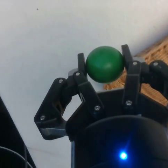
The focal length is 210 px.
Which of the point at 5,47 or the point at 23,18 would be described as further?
the point at 5,47

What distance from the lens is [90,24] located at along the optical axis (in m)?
0.43

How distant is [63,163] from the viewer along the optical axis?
0.74 metres

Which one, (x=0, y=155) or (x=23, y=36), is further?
(x=0, y=155)

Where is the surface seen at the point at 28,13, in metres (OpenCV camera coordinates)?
(-0.112, -0.142, 0.431)

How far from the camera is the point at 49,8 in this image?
421mm

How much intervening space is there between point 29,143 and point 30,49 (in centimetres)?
34.9

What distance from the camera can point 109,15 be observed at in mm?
416

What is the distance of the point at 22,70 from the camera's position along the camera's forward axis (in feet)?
1.69

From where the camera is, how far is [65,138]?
65.4cm

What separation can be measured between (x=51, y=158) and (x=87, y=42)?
455mm

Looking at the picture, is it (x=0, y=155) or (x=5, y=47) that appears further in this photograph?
(x=0, y=155)

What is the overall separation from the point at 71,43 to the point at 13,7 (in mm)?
134

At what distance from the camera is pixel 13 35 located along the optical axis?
1.523 feet

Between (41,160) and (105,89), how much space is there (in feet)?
1.46

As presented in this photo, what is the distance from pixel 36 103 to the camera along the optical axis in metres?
0.58

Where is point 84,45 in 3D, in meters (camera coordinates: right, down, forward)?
(0.002, -0.083, 0.459)
